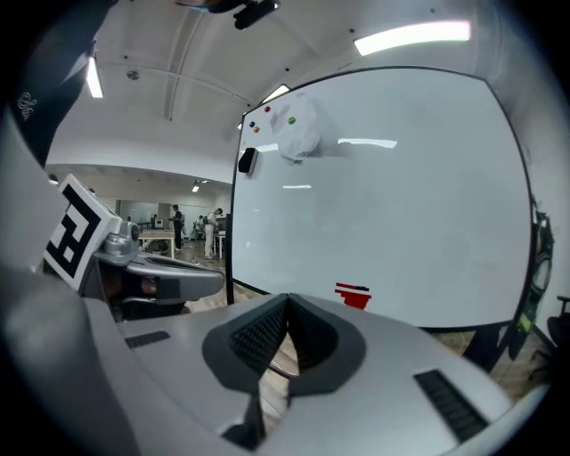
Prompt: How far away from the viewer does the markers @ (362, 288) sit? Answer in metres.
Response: 0.33

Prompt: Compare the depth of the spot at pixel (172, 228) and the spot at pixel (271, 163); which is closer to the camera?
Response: spot at pixel (271, 163)

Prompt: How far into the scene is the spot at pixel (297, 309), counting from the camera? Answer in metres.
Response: 0.09

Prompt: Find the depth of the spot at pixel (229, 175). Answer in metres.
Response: 3.54

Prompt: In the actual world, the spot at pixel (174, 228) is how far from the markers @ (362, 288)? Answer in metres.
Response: 5.70

